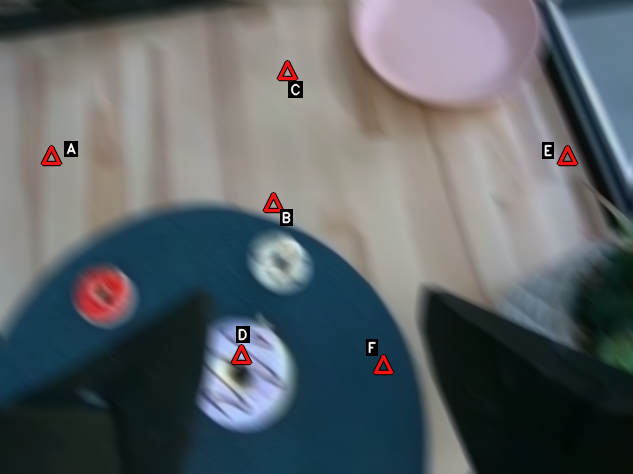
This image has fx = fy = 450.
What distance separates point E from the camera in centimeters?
46.5
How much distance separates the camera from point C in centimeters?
48.8
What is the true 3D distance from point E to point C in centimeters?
29.7
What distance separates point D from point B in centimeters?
15.1
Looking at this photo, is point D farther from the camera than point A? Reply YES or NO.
NO
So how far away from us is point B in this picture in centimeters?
43.7
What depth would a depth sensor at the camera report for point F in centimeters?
38.8
